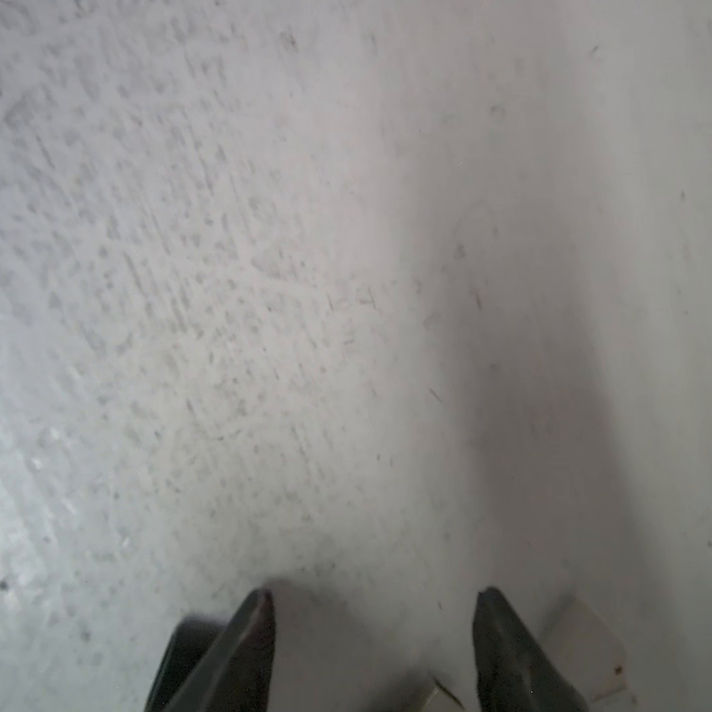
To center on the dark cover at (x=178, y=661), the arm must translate left.
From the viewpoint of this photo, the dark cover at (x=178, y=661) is 4 in away.
